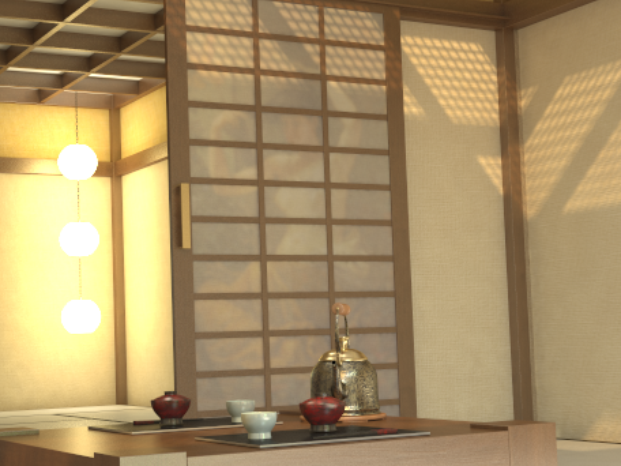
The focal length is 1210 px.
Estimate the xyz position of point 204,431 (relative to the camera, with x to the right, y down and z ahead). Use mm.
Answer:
(-248, 464, 2814)

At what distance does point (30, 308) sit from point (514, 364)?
603 cm

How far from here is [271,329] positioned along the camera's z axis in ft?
18.9

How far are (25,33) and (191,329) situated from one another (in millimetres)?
4549

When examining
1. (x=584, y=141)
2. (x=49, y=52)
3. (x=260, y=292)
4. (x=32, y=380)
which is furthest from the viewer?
(x=32, y=380)

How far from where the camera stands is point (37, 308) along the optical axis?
1133cm

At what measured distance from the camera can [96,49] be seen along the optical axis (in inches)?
376

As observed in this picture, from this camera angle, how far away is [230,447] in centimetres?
234

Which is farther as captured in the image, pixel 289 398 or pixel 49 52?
pixel 49 52

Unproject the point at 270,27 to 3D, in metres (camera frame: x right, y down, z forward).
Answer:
(-0.20, -1.00, 5.91)

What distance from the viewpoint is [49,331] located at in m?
11.4

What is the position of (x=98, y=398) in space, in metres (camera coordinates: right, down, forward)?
(-2.04, 1.59, 11.54)

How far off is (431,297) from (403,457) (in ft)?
13.1

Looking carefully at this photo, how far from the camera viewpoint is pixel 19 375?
11176 mm

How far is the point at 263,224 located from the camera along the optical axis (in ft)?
19.0

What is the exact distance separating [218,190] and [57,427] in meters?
3.46

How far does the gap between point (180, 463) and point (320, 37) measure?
4.13 meters

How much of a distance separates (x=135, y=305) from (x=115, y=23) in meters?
3.42

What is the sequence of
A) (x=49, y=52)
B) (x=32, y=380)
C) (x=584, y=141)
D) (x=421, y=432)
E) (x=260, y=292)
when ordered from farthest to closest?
1. (x=32, y=380)
2. (x=49, y=52)
3. (x=584, y=141)
4. (x=260, y=292)
5. (x=421, y=432)

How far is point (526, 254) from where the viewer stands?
261 inches

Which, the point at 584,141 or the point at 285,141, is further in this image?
the point at 584,141

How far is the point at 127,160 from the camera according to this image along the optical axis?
11.5 meters

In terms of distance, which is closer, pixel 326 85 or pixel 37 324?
pixel 326 85
